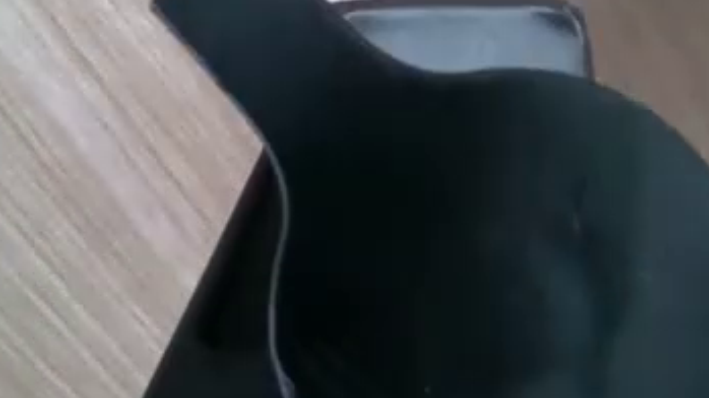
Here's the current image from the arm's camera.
### In this image, is the spot at (208, 195) over 90mm away from the camera?
Yes.

### Let me check the distance from the spot at (37, 114) to the spot at (196, 254).
Approximately 61mm.

### Is it more than 77mm from the camera to the spot at (92, 185)?
Yes.

